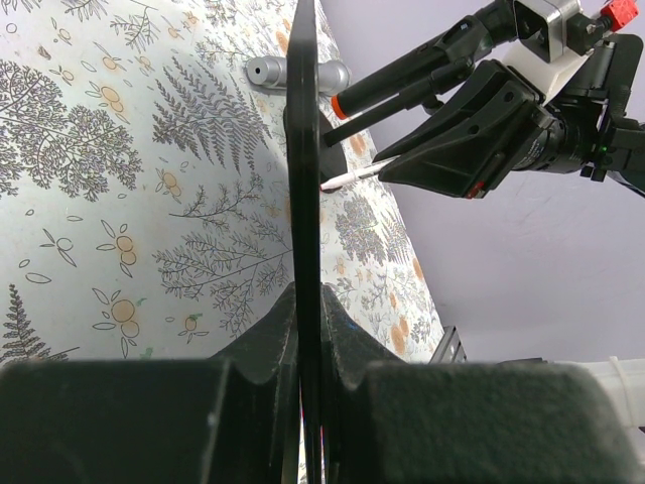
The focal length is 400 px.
**Question:** Which one's nearer, pixel [94, 325] or pixel [324, 278]?
**Answer:** Pixel [94, 325]

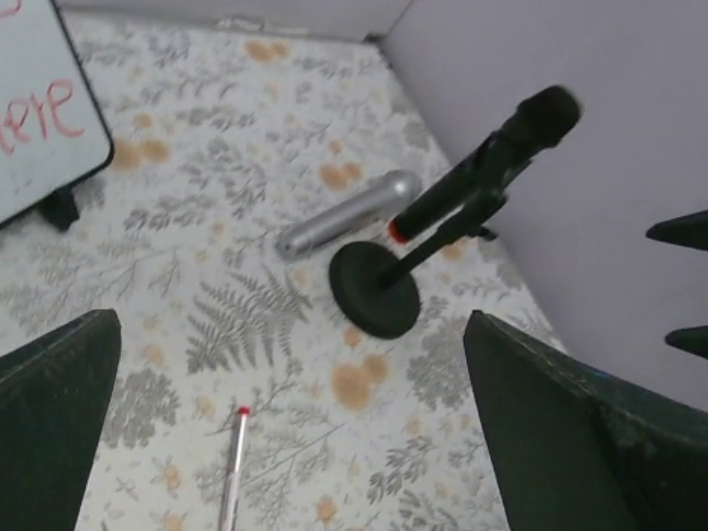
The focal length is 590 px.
**Question:** Which one's nearer, pixel [184, 394] or pixel [367, 356]?
**Answer:** Pixel [184, 394]

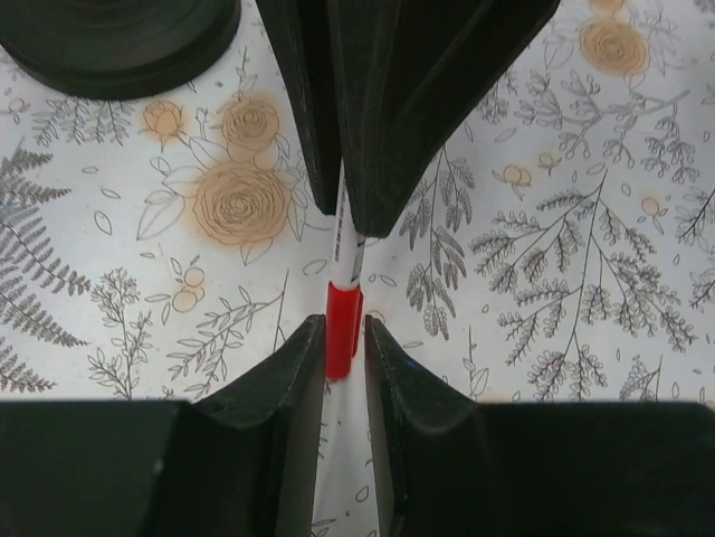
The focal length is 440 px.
**Question:** Which one's nearer, pixel [383, 208] or pixel [688, 227]?
**Answer:** Pixel [383, 208]

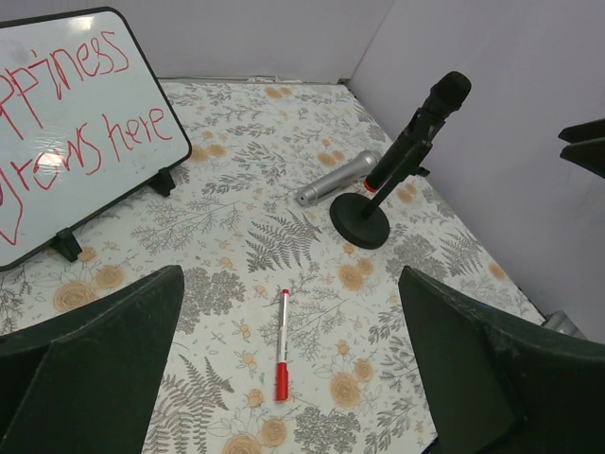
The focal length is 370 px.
**Question:** Which one's nearer, pixel [456, 392] or pixel [34, 304]?
**Answer:** Pixel [456, 392]

